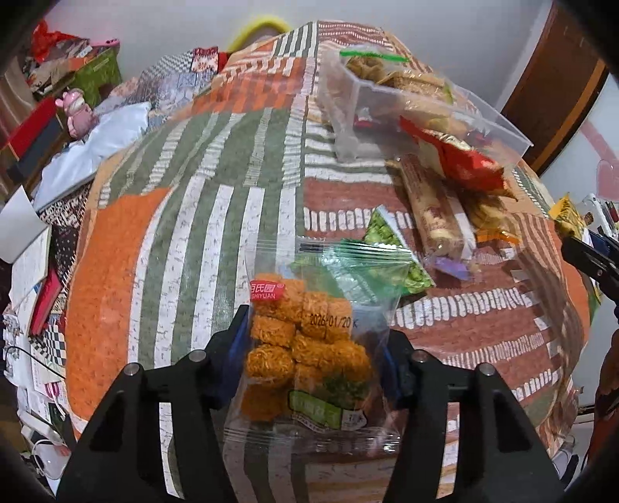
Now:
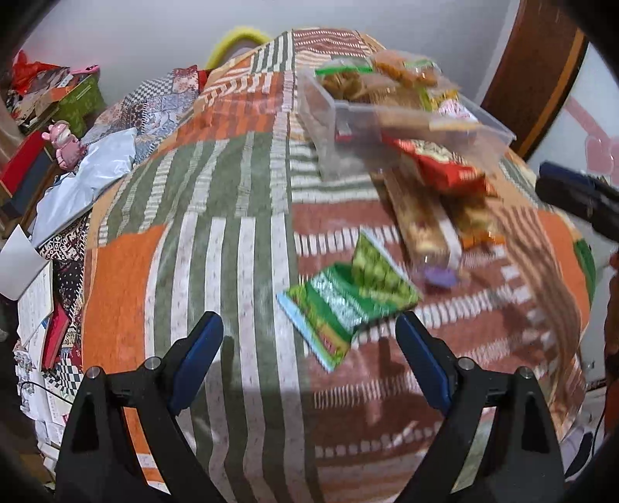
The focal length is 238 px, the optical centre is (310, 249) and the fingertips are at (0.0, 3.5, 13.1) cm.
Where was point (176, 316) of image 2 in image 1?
[169, 281]
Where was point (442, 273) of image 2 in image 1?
[454, 264]
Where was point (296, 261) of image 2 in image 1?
[303, 235]
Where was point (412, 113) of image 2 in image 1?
[436, 103]
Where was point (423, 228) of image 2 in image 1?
[438, 216]
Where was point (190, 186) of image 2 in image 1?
[200, 153]
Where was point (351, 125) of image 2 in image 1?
[372, 110]
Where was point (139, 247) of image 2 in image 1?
[139, 208]
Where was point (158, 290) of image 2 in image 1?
[153, 252]
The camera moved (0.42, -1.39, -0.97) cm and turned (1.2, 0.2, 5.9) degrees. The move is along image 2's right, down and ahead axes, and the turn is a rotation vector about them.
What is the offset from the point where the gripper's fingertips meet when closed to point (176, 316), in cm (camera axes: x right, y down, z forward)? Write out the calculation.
Match in image 1: (169, 281)
Lens distortion: too large to triangulate
Estimated depth ≈ 13.7 cm
Right of the camera ≈ -9.0 cm
Down from the camera ≈ 4.5 cm
From the fingertips = (right, down, depth) - fingertips = (-9.0, 4.5, 13.7) - (0.0, 3.5, 13.1) = (-9.0, 1.0, 0.6) cm
If I closed now, would that point be between the fingertips? no
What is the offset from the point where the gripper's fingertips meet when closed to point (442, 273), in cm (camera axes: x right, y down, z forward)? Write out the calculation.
Match in image 1: (454, 264)
Lens distortion: too large to triangulate
Estimated depth ≈ 14.3 cm
Right of the camera ≈ 8.9 cm
Down from the camera ≈ 1.6 cm
From the fingertips = (right, down, depth) - fingertips = (8.9, 1.6, 14.3) - (0.0, 3.5, 13.1) = (8.9, -1.9, 1.2) cm
If I closed now, would that point be between the fingertips? no
